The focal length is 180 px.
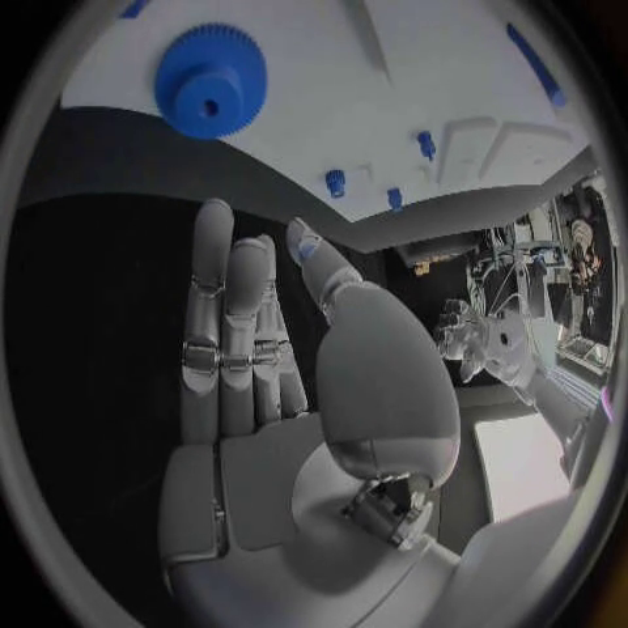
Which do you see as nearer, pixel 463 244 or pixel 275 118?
pixel 275 118

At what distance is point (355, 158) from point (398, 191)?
0.324 feet

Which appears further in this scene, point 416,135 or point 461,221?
point 461,221

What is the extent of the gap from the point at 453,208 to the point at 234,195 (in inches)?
16.40

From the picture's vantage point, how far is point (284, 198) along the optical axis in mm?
218

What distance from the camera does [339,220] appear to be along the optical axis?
32.9 cm

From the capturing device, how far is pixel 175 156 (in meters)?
0.10

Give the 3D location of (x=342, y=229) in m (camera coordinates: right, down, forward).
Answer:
(0.076, -0.155, 0.388)

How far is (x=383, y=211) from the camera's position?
28.4 centimetres

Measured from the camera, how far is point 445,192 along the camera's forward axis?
211 mm

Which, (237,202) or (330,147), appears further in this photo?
(237,202)

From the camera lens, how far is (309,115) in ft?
0.32

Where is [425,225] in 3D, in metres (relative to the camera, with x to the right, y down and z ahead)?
(0.321, -0.194, 0.404)

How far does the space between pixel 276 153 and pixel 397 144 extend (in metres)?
0.11

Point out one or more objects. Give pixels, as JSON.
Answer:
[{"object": "blue gear", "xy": [209, 79]}]

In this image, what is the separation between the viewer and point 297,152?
0.13m

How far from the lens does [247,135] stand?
103mm

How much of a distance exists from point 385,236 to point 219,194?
45.6 centimetres
